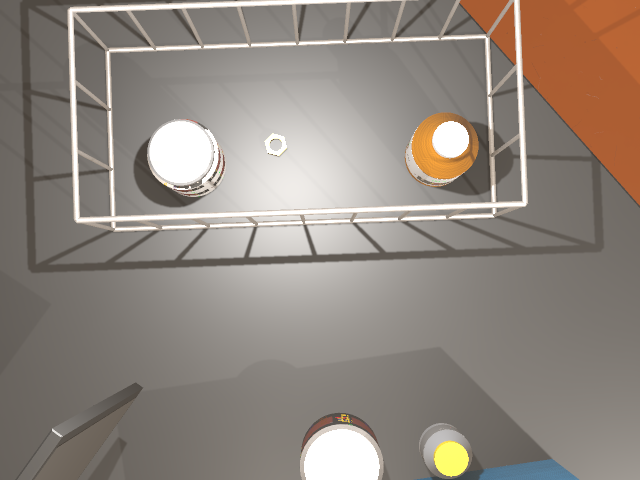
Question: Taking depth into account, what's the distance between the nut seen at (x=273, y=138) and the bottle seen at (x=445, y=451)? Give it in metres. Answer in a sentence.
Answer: The distance of the nut seen at (x=273, y=138) from the bottle seen at (x=445, y=451) is about 0.34 m.

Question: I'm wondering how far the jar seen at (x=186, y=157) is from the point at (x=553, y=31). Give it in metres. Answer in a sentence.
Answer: The distance separating the point at (x=553, y=31) and the jar seen at (x=186, y=157) is roughly 1.07 m.

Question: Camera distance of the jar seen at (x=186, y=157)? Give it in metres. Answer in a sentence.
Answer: The depth of the jar seen at (x=186, y=157) is 1.15 m.

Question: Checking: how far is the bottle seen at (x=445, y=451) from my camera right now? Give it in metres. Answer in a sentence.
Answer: The bottle seen at (x=445, y=451) is at a depth of 1.18 m.

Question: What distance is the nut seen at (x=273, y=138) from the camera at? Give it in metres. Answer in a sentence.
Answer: The image puts the nut seen at (x=273, y=138) at a depth of 1.27 m.

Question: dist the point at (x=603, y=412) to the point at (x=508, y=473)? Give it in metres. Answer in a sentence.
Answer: Measured in 3D, the distance from the point at (x=603, y=412) to the point at (x=508, y=473) is 0.12 m.

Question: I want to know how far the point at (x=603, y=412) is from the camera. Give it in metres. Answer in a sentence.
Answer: Looking through the camera, the point at (x=603, y=412) is about 1.27 m away.

